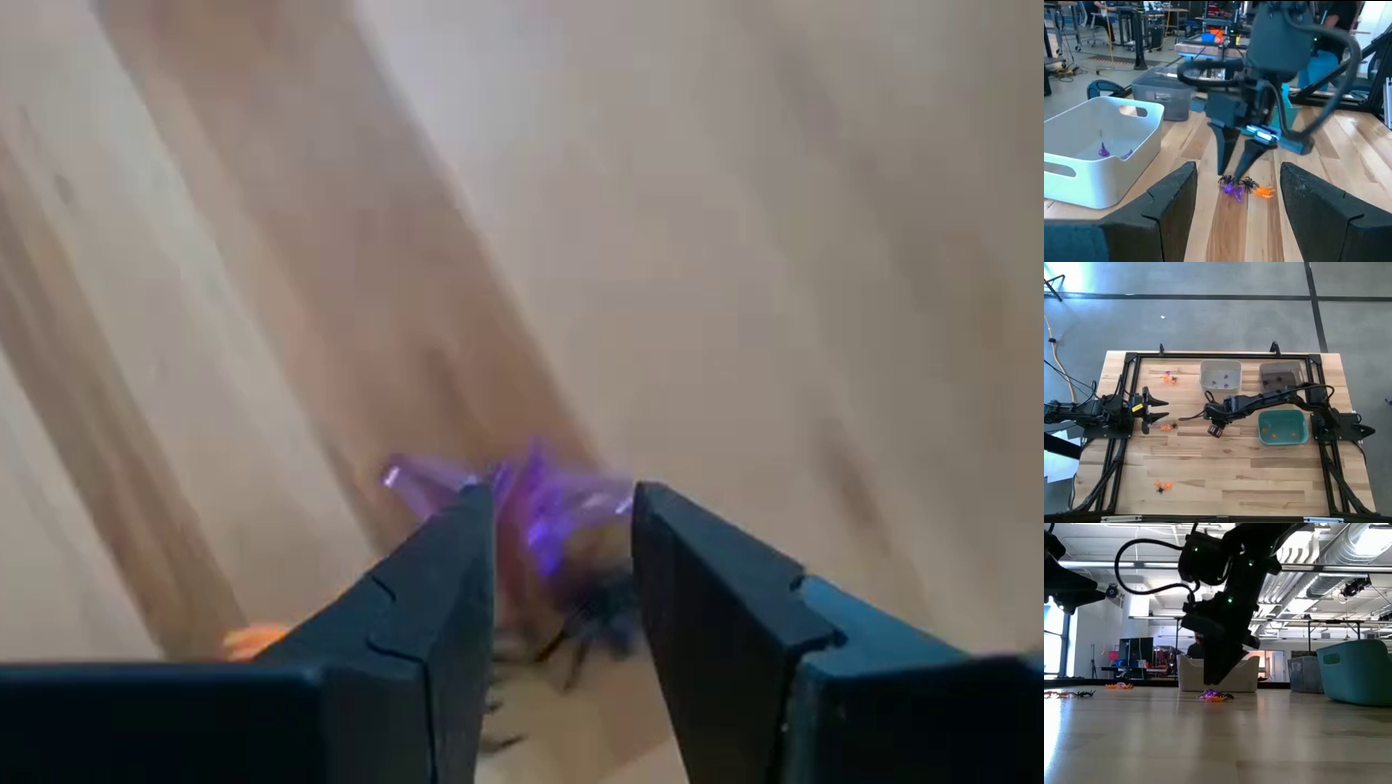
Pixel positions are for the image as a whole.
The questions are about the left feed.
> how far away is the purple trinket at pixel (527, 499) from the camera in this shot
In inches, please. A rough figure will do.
5 in
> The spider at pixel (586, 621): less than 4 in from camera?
no
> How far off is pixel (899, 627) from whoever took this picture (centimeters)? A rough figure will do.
7 cm
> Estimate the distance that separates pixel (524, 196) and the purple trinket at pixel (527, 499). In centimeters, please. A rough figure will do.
6 cm
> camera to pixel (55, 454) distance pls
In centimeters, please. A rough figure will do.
13 cm
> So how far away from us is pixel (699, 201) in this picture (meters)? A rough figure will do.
0.13 m
